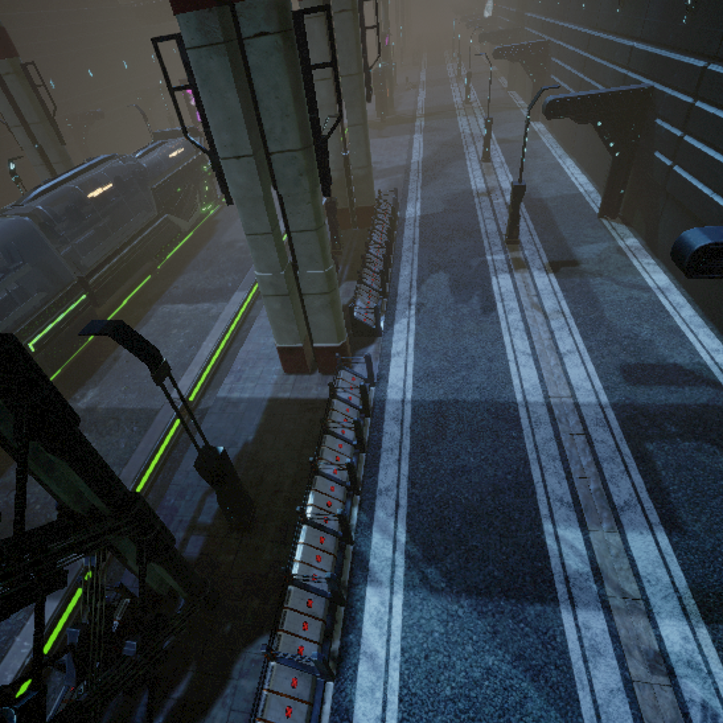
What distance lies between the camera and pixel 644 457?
10.0 m

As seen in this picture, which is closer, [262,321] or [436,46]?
[262,321]

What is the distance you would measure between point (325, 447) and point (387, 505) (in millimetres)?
1965

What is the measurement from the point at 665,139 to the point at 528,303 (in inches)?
291

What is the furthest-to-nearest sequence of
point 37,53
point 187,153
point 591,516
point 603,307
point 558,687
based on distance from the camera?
1. point 37,53
2. point 187,153
3. point 603,307
4. point 591,516
5. point 558,687

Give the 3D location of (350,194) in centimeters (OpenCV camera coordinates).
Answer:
(-56, -795, 2007)

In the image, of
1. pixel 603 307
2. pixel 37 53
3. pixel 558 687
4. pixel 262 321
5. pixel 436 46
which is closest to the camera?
pixel 558 687

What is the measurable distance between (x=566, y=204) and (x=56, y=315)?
22555 mm

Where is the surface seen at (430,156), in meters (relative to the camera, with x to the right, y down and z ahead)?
(4.62, -14.04, 29.13)

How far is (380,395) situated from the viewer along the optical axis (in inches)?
488

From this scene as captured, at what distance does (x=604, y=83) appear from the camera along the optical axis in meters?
20.4

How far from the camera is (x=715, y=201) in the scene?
12.6 meters

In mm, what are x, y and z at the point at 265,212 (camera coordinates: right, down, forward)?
(-2344, -3599, 10023)

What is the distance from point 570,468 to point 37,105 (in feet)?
87.0

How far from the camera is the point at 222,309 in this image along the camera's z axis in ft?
62.8

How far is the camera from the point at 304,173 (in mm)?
9281

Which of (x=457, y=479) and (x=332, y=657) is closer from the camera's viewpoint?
(x=332, y=657)

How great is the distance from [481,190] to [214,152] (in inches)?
692

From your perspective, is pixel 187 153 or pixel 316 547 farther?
pixel 187 153

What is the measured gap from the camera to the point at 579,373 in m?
12.2

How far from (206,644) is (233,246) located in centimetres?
2102

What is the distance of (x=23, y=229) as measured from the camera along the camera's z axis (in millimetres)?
14570

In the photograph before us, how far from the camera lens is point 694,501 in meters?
9.14
